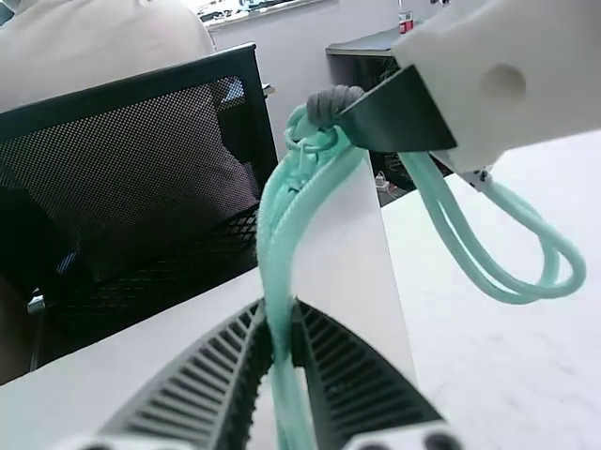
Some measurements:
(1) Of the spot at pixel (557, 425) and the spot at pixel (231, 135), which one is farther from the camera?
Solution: the spot at pixel (231, 135)
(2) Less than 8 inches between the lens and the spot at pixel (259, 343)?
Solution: yes
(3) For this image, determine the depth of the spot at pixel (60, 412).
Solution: 14.3 inches
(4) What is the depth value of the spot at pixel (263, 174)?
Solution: 30.4 inches
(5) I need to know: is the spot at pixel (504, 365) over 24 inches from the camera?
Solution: no
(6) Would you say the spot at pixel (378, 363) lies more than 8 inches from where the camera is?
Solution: no
